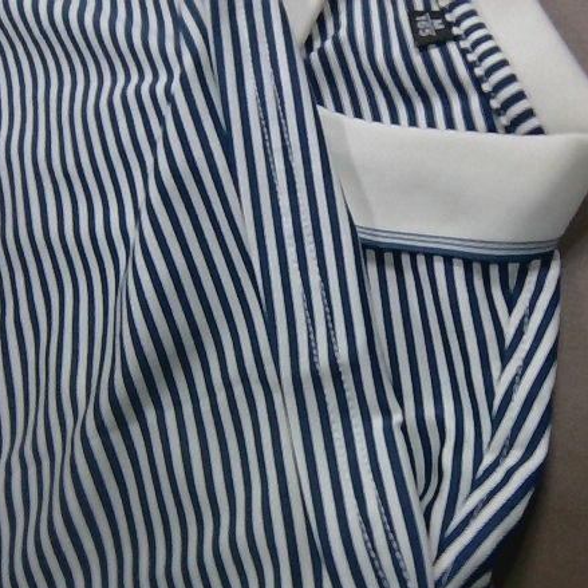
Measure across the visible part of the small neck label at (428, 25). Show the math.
Actual size ≈ 1.4 cm
Edge pixels: (411, 30), (448, 21)
Size in the image = √((448 - 411)² + (30 - 21)²) = 38 px
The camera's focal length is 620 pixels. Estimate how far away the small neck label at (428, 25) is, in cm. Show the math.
Distance from the camera = focal length · actual size / size in the image = 620 · 1.4 / 38 = 22.8 cm
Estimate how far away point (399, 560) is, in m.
0.213
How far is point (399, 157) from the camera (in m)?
0.228
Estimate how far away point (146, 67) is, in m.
0.279
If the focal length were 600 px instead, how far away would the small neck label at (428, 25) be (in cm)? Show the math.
Distance from the camera = focal length · actual size / size in the image = 600 · 1.4 / 38 = 22.1 cm
